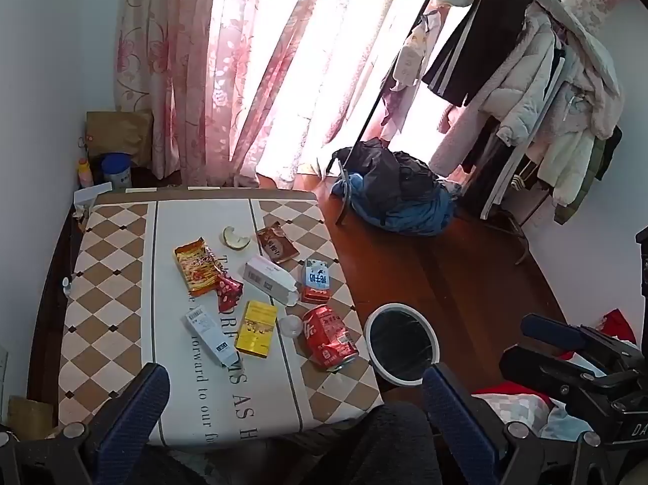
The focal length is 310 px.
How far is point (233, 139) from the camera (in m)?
1.147
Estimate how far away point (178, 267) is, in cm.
55.3
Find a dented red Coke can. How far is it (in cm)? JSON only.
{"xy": [332, 348], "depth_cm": 48.1}
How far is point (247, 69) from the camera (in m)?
0.916
